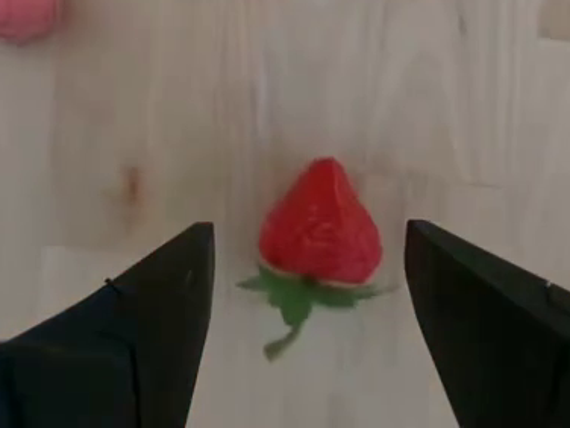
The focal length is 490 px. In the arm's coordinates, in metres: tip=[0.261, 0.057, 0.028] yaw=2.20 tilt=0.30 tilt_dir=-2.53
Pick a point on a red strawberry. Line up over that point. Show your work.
Red strawberry: pixel (320, 223)
Spot straight below the gripper: (304, 230)
Gap right in the image ≈ 0.004 m
Gap up in the image ≈ 0.002 m
Image right, in the arm's axes = (cos(yaw), sin(yaw)) = (cos(2.20), sin(2.20)) = (-0.589, 0.808)
Image up, in the arm's axes = (-sin(yaw), cos(yaw)) = (-0.808, -0.589)
Move = gap right × image right + gap up × image up = 0.004 × (-0.589, 0.808) + 0.002 × (-0.808, -0.589) = (-0.004, 0.002) m
Goal = tip + move = (0.261, 0.057) + (-0.004, 0.002) = (0.257, 0.059) m
Distance to move = √((-0.004)² + 0.002²) = 0.004 m
Lined up already (within 0.02 m)? 0.004 < 0.02, so yes
